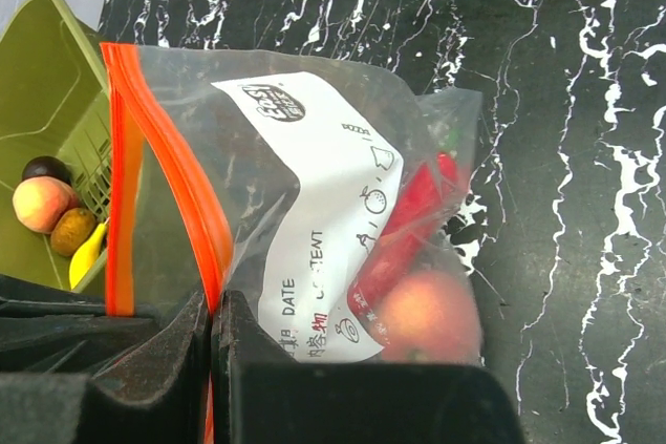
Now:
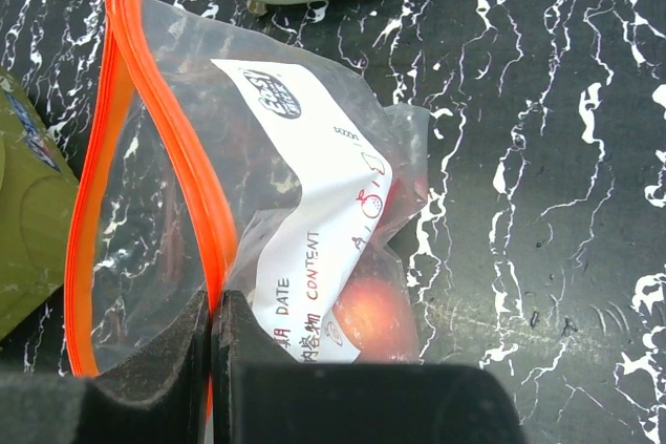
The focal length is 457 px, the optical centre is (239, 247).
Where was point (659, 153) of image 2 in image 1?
out of view
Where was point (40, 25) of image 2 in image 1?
[165, 10]
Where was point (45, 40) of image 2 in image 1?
[171, 24]
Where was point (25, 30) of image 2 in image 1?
[152, 17]
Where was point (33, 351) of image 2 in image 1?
hidden
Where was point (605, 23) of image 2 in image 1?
out of view
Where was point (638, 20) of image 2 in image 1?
out of view
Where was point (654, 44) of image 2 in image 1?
out of view
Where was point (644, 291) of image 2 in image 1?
out of view
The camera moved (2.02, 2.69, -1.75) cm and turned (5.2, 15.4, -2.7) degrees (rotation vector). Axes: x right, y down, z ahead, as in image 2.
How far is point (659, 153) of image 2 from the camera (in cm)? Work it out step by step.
In image 1: out of view, so can't triangulate
Estimated depth ≈ 33.1 cm
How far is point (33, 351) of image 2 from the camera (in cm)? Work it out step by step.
In image 1: hidden, so can't triangulate
Estimated depth ≈ 49.0 cm
